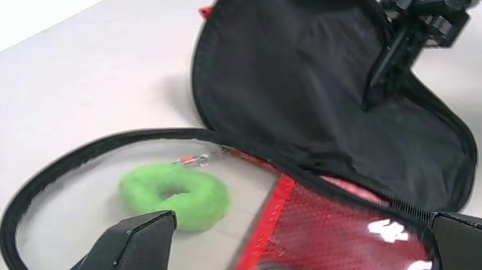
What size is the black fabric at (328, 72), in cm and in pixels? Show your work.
Physical span ≈ 23.7 cm
Edges: (208, 21), (469, 132)
Apparent span = sqrt((469 - 208)^2 + (132 - 21)^2) = 284 px
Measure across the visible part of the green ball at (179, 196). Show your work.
Physical span ≈ 7.4 cm
Edges: (122, 178), (226, 212)
Apparent span = sqrt((226 - 122)^2 + (212 - 178)^2) = 109 px
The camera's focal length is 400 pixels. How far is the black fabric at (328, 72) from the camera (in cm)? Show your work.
Distance from the camera = focal length * physical span / apparent span = 400 * 23.7 / 284 = 33.4 cm
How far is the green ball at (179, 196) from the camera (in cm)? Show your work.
Distance from the camera = focal length * physical span / apparent span = 400 * 7.4 / 109 = 27.2 cm
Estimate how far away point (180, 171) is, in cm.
27.9
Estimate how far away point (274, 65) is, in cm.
32.9
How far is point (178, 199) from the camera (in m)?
0.261
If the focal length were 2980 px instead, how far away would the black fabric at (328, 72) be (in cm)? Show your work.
Distance from the camera = focal length * physical span / apparent span = 2980 * 23.7 / 284 = 248.7 cm
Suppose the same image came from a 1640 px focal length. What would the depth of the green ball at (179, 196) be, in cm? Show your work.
Distance from the camera = focal length * physical span / apparent span = 1640 * 7.4 / 109 = 111.3 cm
